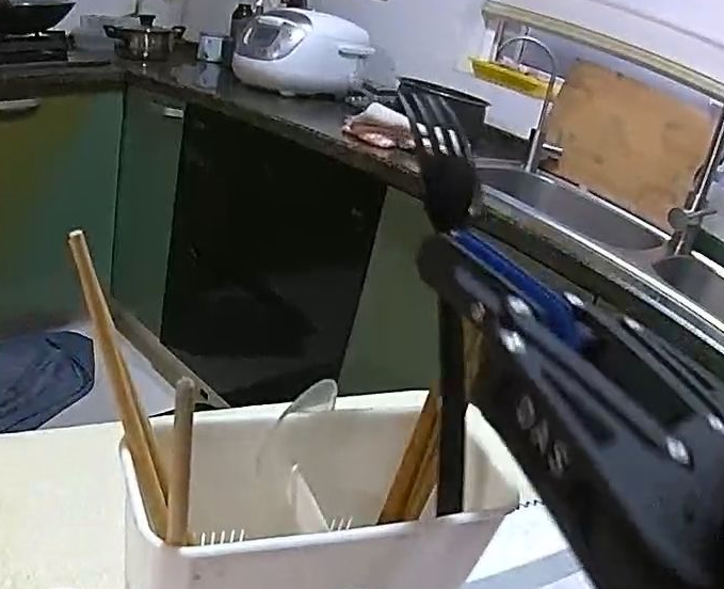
### Would you say the spot at x=206, y=179 or the spot at x=390, y=575 is farther from the camera?
The spot at x=206, y=179

### Depth of the spot at x=630, y=222 from the viewer?
1.23 m

### Quick one: depth of the spot at x=385, y=257?
1.14 m

